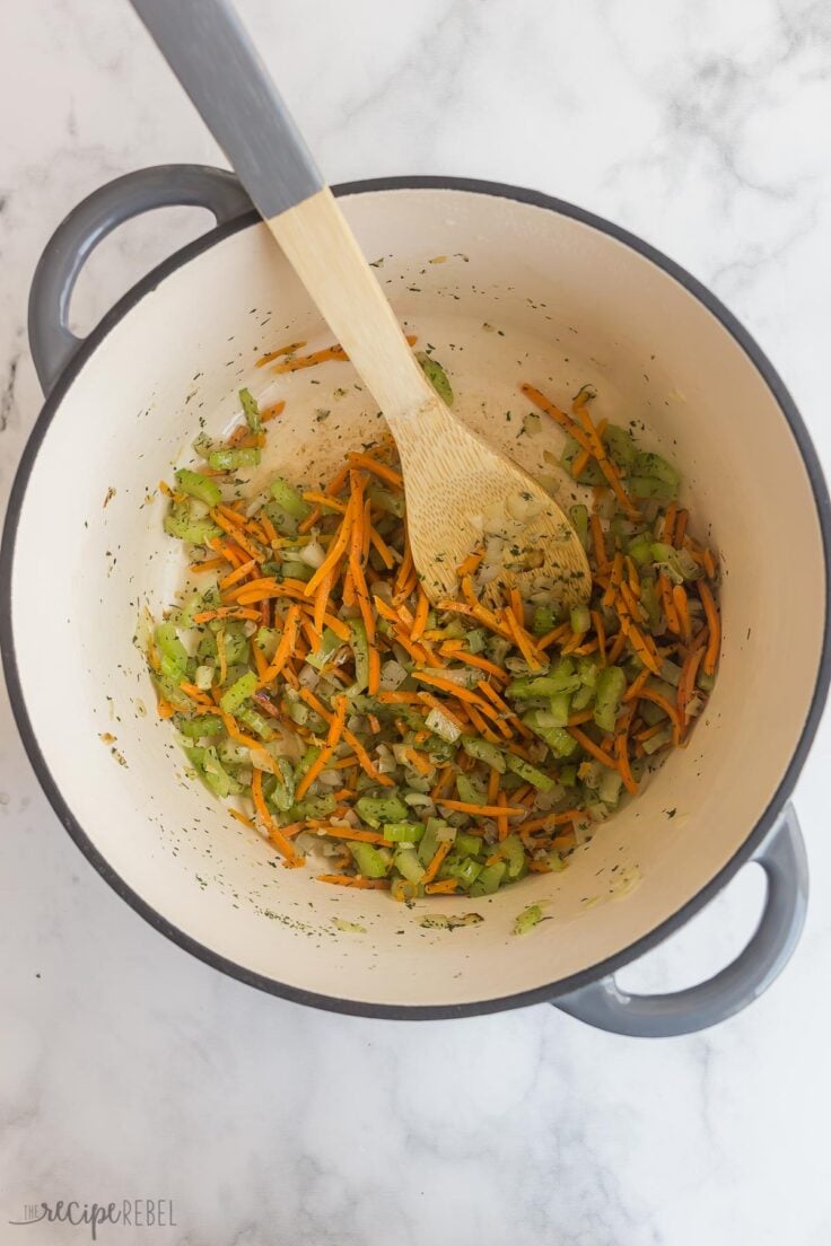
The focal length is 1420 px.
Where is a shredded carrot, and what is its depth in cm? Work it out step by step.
Pixel: (713, 626)
Endpoints: (706, 581), (714, 673)
Size in pixels = sqrt((714 - 706)^2 + (673 - 581)^2) = 92 px
Real size ≈ 3.4 cm
Depth = focal length * real size / size in pixels = 1420 * 3.4 / 92 = 52.5 cm
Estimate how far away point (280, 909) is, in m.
0.518
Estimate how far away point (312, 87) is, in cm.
56.1
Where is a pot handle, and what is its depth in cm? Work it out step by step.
Pixel: (729, 979)
Endpoints: (612, 1033), (806, 882)
Size in pixels = sqrt((806 - 612)^2 + (1033 - 882)^2) = 246 px
Real size ≈ 8.1 cm
Depth = focal length * real size / size in pixels = 1420 * 8.1 / 246 = 46.8 cm
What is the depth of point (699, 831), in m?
0.489
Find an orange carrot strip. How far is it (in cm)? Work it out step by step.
Pixel: (333, 551)
Endpoints: (309, 596), (352, 505)
Size in pixels = sqrt((352 - 309)^2 + (596 - 505)^2) = 101 px
Real size ≈ 3.8 cm
Depth = focal length * real size / size in pixels = 1420 * 3.8 / 101 = 53.4 cm
